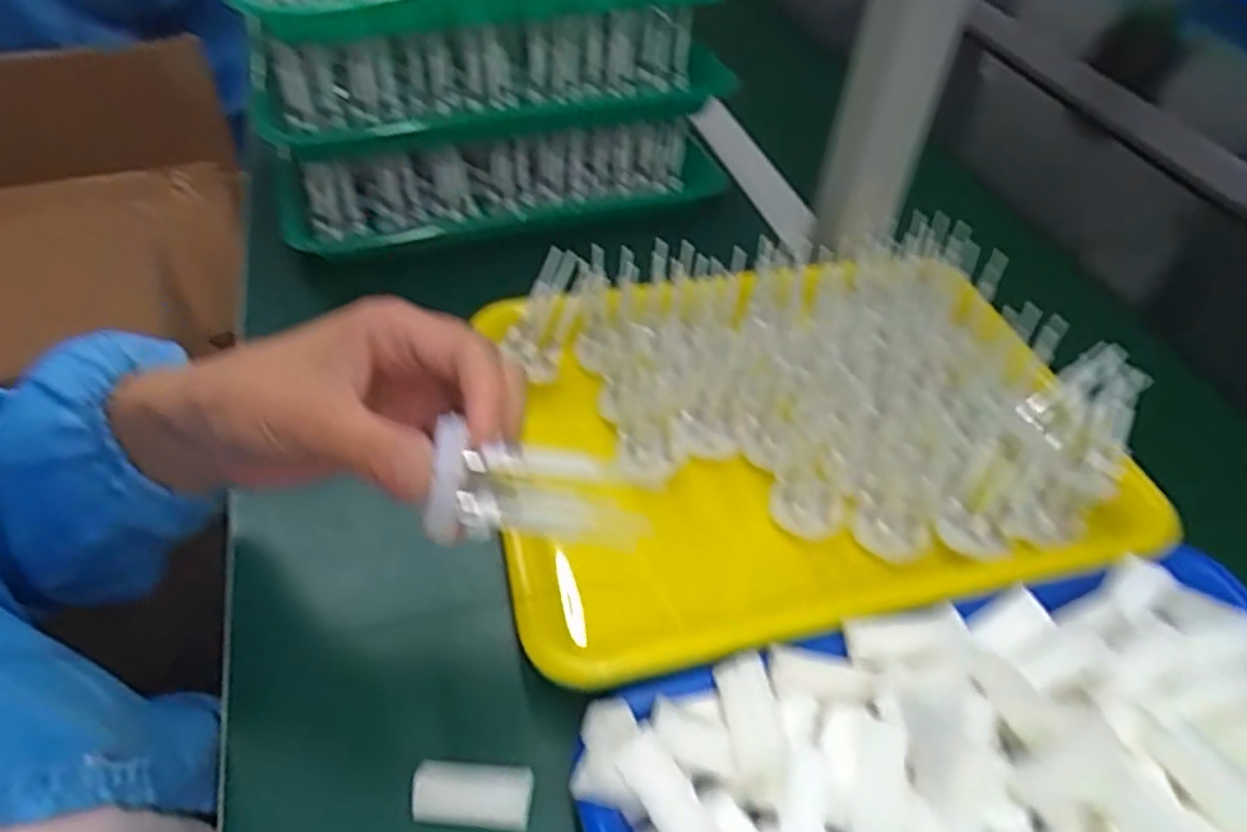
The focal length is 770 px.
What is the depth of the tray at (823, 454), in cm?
42.5
